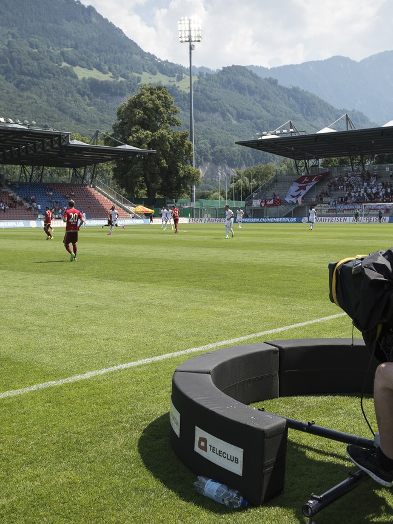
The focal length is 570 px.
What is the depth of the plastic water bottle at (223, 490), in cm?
331.4
